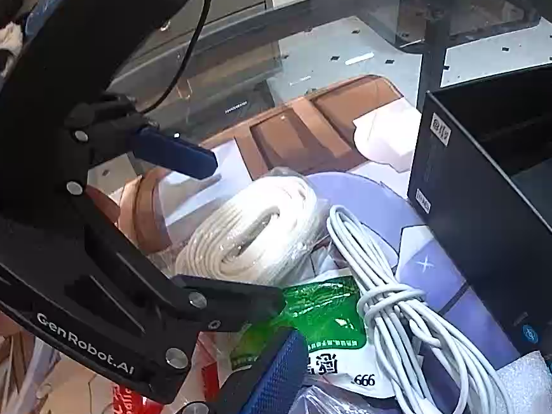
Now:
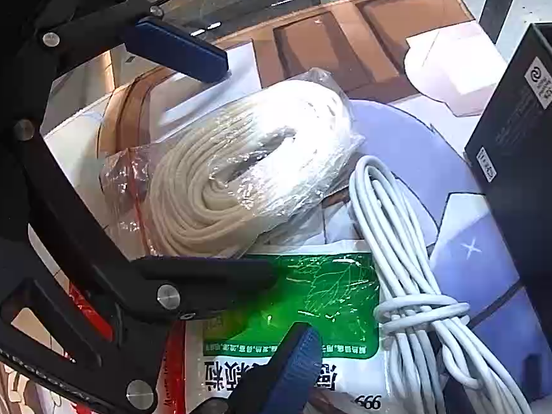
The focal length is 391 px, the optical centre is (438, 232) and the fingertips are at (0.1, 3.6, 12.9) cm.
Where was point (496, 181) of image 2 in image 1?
[432, 212]
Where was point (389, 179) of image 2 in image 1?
[355, 223]
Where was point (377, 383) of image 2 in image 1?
[370, 365]
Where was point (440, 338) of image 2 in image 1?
[406, 315]
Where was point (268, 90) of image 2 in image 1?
[256, 182]
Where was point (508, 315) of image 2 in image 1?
[463, 309]
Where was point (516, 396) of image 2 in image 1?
[477, 356]
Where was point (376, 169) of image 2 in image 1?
[344, 214]
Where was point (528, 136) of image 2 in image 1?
[443, 173]
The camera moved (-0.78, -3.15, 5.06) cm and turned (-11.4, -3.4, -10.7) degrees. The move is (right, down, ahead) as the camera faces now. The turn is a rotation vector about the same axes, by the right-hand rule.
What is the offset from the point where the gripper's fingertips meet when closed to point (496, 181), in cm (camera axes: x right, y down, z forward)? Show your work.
In image 1: (432, 212)
Lens distortion: small
Without the rotation = (432, 212) rotated by (11.4, 3.4, 10.7) degrees = (467, 134)
Parallax in y = 134 - 181 = -47 px
Pixels from centre = 134 - 232 = -98 px
Depth = (focal length * move down - pixels from centre * move ahead) / parallax = (391 * (-3.15) - (-98) * 5.06) / (-47) = (-1231.65 - (-495.88)) / (-47) = -735.77 / (-47) = 15.7 cm
Right of the camera = (x - centre x) * depth / focal length = (496 - 438) * 15.7 / 391 = 2.3 cm
Down from the camera = (y - centre y) * depth / focal length = (181 - 232) * 15.7 / 391 = -2.0 cm
Offset = (right, down, depth) - fingertips = (2.3, -2.0, 15.7) - (0.1, 3.6, 12.9) = (2.2, -5.6, 2.8) cm
Between the fingers? no
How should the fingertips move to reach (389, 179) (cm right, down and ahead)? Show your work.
In image 1: (355, 223)
Lens distortion: small
Without the rotation = (355, 223) rotated by (11.4, 3.4, 10.7) degrees = (387, 131)
Parallax in y = 131 - 179 = -48 px
Pixels from centre = 131 - 232 = -101 px
Depth = (focal length * move down - pixels from centre * move ahead) / parallax = (391 * (-3.15) - (-101) * 5.06) / (-48) = (-1231.65 - (-511.06)) / (-48) = -720.59 / (-48) = 15.0 cm
Right of the camera = (x - centre x) * depth / focal length = (389 - 438) * 15.0 / 391 = -1.9 cm
Down from the camera = (y - centre y) * depth / focal length = (179 - 232) * 15.0 / 391 = -2.0 cm
Offset = (right, down, depth) - fingertips = (-1.9, -2.0, 15.0) - (0.1, 3.6, 12.9) = (-2.0, -5.6, 2.1) cm
Between the fingers? no
